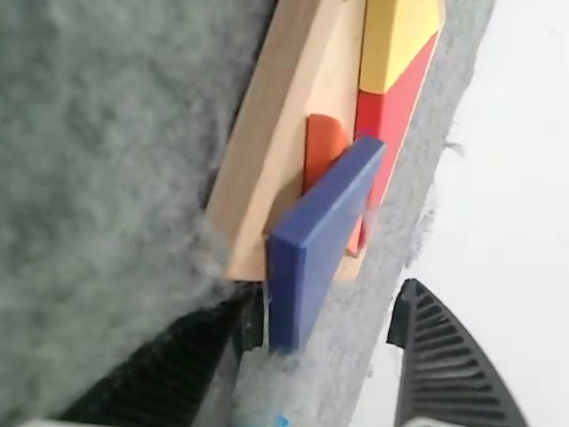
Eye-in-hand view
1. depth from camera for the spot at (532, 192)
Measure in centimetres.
41 cm.
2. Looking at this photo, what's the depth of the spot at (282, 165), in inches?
4 in.
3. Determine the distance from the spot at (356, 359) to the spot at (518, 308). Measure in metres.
0.16 m.
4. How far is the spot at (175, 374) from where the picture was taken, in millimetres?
87 mm.
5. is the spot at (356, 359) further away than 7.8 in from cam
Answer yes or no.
Yes.
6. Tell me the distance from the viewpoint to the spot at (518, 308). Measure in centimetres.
41 cm.
